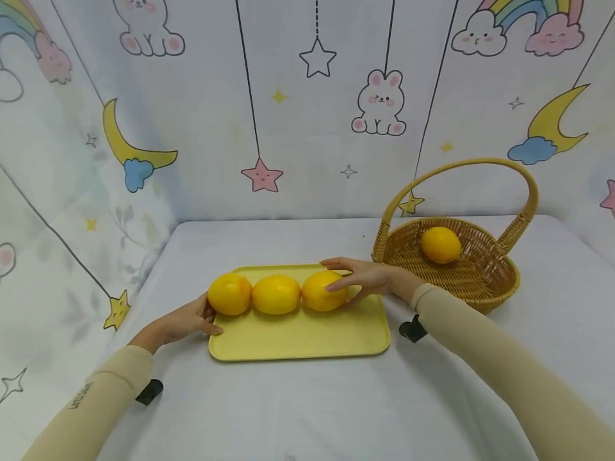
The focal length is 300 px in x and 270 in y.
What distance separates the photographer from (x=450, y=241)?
62.4 centimetres

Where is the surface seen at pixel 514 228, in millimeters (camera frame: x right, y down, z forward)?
(381, -4, 539)

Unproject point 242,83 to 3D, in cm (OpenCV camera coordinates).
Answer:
(-12.6, -31.9, 59.2)

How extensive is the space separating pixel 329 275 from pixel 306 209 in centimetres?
30.5

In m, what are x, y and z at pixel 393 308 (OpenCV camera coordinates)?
(0.161, 0.162, 0.556)

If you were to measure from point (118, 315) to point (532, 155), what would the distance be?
37.98 inches

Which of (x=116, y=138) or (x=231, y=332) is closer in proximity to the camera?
(x=231, y=332)

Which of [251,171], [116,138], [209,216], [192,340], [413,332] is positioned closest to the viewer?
[413,332]

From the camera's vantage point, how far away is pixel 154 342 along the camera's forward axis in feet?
1.44

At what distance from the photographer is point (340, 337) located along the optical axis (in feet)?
1.69

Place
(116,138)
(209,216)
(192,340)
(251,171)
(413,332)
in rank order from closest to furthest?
(413,332), (192,340), (116,138), (251,171), (209,216)

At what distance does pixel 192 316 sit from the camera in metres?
0.48

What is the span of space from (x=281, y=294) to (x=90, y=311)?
0.977ft

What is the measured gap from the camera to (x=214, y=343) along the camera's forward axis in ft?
1.69

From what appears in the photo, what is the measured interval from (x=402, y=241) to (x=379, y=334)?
24.5cm

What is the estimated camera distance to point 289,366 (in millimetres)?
479

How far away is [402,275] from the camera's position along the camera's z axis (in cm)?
44.5

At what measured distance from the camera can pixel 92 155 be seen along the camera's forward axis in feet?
1.70

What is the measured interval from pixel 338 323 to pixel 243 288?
183 mm

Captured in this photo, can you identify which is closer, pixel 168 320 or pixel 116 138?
pixel 168 320

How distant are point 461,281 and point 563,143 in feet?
1.48

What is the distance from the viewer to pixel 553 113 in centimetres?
62.7

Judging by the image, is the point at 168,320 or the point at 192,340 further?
the point at 192,340
